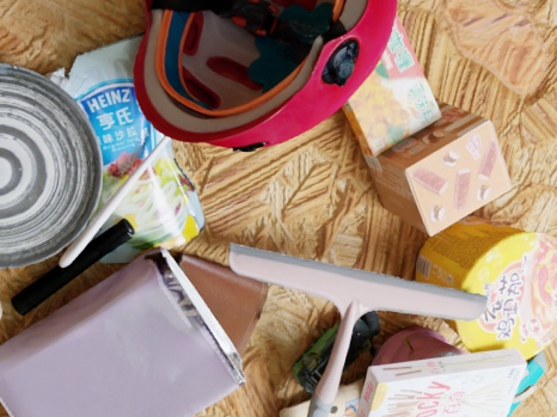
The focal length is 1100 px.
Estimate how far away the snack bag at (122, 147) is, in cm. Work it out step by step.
Edge pixels: (84, 53), (144, 250)
Physical size across the view ≈ 18.2 cm
Apparent size = √((144 - 84)² + (250 - 53)²) = 206 px
Depth = focal length · physical size / apparent size = 1100 · 18.2 / 206 = 97.2 cm
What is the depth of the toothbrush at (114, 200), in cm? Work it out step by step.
Edge pixels: (168, 137), (60, 267)
Physical size across the view ≈ 14.7 cm
Apparent size = √((168 - 60)² + (267 - 137)²) = 169 px
Depth = focal length · physical size / apparent size = 1100 · 14.7 / 169 = 95.7 cm
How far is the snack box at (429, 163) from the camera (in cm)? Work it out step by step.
Edge pixels: (380, 201), (496, 132)
Physical size across the view ≈ 12.8 cm
Apparent size = √((496 - 380)² + (201 - 132)²) = 135 px
Depth = focal length · physical size / apparent size = 1100 · 12.8 / 135 = 104.3 cm
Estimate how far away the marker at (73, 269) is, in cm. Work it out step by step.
Edge pixels: (13, 309), (131, 224)
Physical size across the view ≈ 13.0 cm
Apparent size = √((131 - 13)² + (309 - 224)²) = 145 px
Depth = focal length · physical size / apparent size = 1100 · 13.0 / 145 = 98.6 cm
